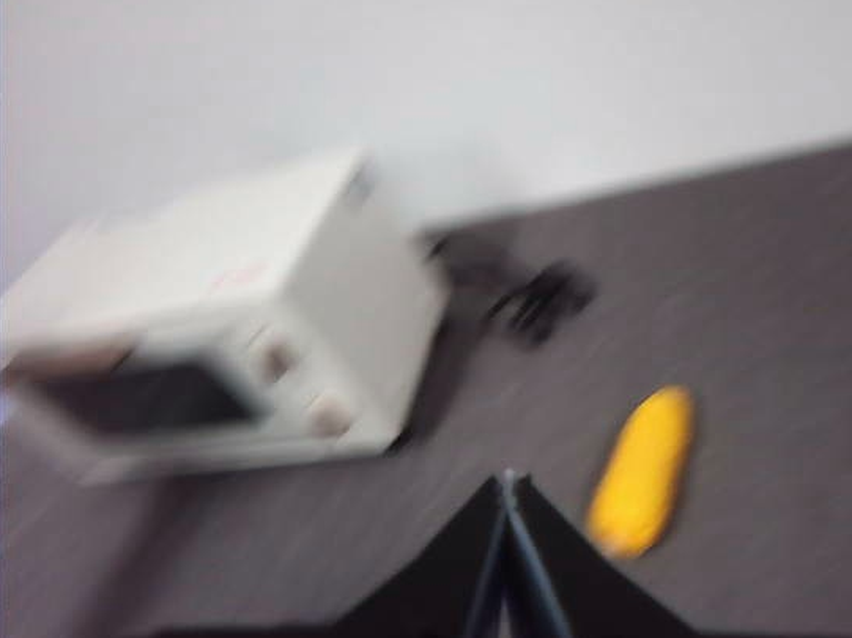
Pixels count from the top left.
Is the oven seen at (x=219, y=319) leftward or rightward of the gripper? Tell me briefly.

Left!

Find the left/right offset of the lumpy yellow fruit seen at (x=640, y=474) relative to the tips of the gripper. Tell me briefly.

From here, 85 millimeters to the right.

Along the approach direction, how far must the gripper still advance to reach the lumpy yellow fruit seen at (x=640, y=474)? Tell me briefly.

Something like 296 millimeters.

